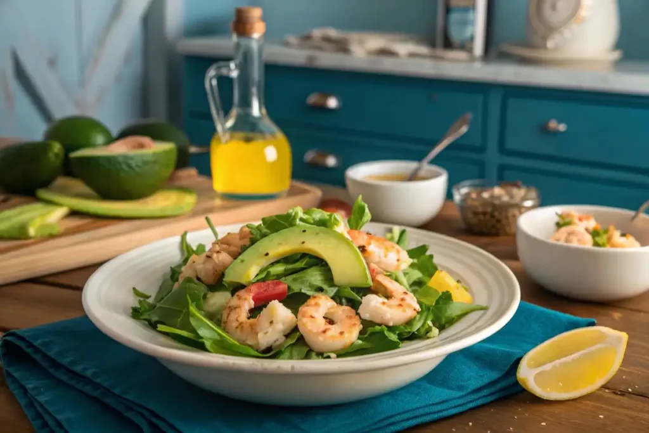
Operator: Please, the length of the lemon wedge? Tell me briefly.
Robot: Best guess, 77 mm.
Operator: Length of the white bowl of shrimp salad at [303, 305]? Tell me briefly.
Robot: Roughly 282 mm.
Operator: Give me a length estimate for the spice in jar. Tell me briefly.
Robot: I'd say 71 mm.
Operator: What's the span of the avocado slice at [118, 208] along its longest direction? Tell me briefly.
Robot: Around 149 mm long.
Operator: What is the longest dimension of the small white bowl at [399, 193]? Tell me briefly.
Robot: around 93 mm
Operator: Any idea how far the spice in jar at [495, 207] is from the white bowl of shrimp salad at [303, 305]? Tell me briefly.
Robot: Best guess: 372 mm.
